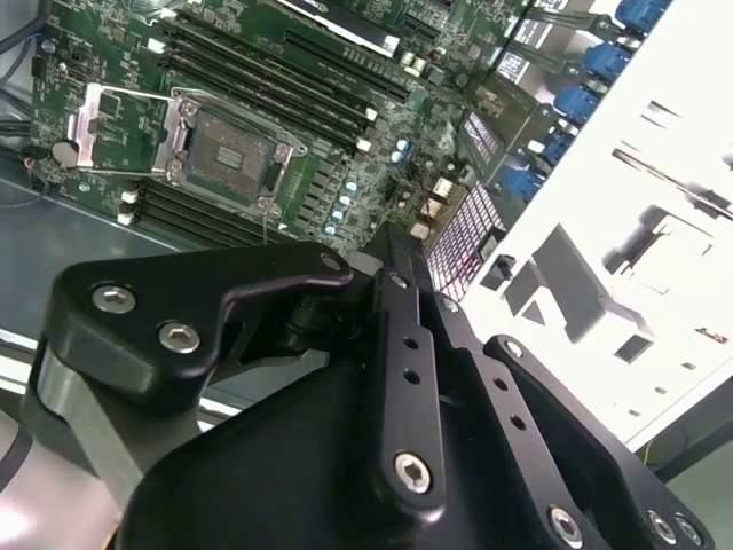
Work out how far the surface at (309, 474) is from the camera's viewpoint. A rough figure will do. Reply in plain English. I'd estimate 64 millimetres.
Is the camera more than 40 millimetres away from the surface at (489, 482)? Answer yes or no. yes
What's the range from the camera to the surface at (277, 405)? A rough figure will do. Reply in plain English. The camera is 74 millimetres from the surface at (277, 405).
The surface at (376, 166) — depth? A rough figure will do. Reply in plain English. It's about 341 millimetres away.
